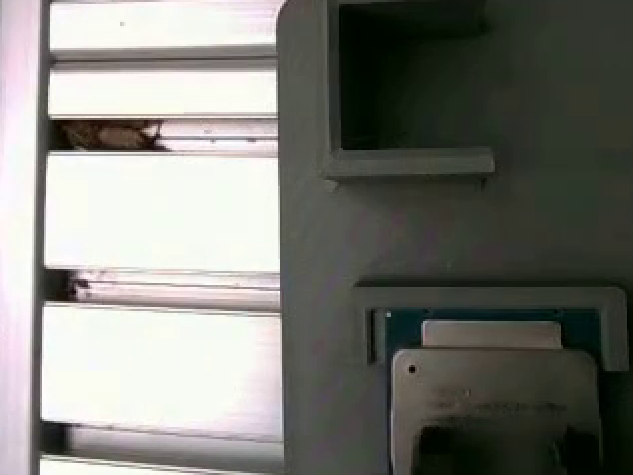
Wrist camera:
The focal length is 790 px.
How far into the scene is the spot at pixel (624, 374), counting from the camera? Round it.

Around 7 inches

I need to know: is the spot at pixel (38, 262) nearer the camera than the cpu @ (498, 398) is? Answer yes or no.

No

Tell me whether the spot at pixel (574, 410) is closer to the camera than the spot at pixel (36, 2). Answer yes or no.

Yes

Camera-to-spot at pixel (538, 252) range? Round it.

Around 7 inches

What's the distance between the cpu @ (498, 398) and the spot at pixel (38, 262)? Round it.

Around 5 inches

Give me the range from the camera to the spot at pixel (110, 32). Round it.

Around 8 inches

